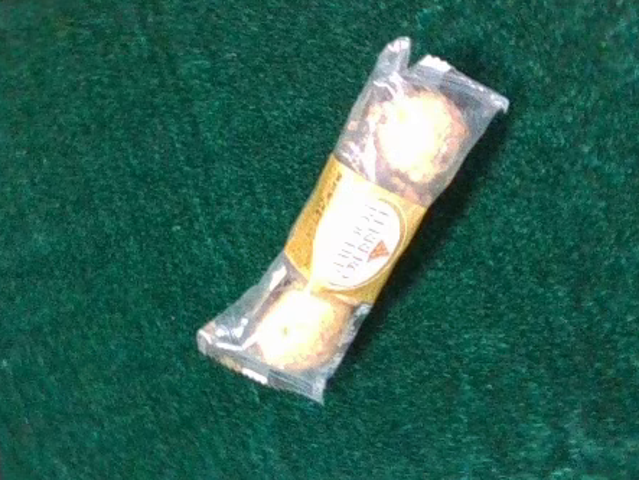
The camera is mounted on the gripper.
Does the packet @ (349, 242) sit beyond the 0.5 metres mark from the camera? Return a boolean.
False
Does point (514, 427) sit beyond the 0.8 metres mark from the camera? Return a boolean.
False
Does point (570, 172) sit beyond the 0.2 metres mark from the camera? Return a boolean.
True
Does point (410, 82) sit beyond the 0.6 metres mark from the camera? Return a boolean.
False
Does point (18, 450) sit beyond the 0.8 metres mark from the camera? Return a boolean.
False
Does point (276, 366) sit beyond the 0.7 metres mark from the camera? Return a boolean.
False
